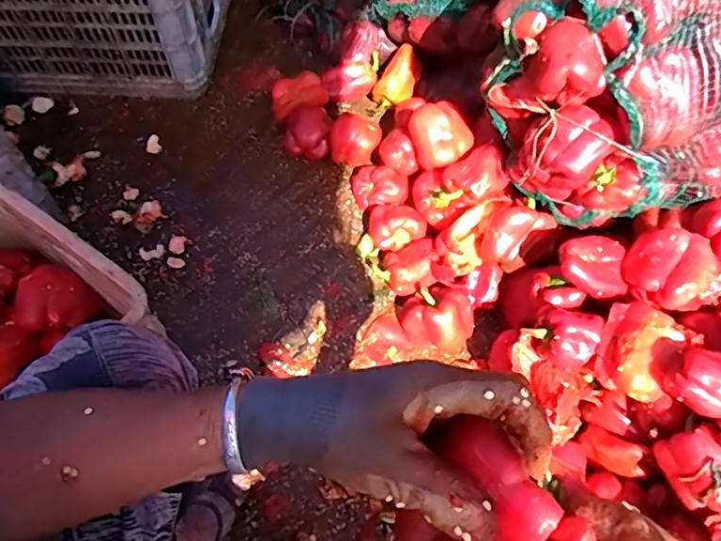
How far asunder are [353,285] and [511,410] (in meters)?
0.62

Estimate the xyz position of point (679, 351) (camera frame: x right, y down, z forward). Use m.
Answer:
(0.358, 0.092, 0.631)

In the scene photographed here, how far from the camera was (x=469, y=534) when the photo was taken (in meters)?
0.26

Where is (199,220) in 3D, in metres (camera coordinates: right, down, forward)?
(-0.289, -0.090, 0.925)

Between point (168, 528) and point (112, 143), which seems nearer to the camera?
point (168, 528)

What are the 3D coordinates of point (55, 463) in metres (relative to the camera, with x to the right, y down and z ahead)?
(-0.161, 0.102, 0.267)

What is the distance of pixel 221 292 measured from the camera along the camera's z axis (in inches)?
34.03

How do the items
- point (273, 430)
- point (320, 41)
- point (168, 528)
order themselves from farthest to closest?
point (320, 41), point (168, 528), point (273, 430)

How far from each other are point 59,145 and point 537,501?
1058 mm

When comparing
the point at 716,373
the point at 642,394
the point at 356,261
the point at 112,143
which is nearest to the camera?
the point at 716,373

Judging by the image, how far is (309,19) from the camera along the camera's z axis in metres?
1.12

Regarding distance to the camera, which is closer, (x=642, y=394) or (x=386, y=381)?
(x=386, y=381)

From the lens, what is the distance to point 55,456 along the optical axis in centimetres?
26.8

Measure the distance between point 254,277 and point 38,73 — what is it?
64.4 cm

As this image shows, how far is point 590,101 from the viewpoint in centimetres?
67.2

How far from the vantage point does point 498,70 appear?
0.70m

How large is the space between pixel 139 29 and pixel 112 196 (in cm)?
31.3

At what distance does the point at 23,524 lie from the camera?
287 millimetres

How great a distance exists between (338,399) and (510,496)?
0.308 feet

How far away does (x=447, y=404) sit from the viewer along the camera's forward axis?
10.72 inches

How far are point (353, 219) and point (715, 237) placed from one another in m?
0.52

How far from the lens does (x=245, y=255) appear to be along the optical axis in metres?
0.90

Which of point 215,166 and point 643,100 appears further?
point 215,166
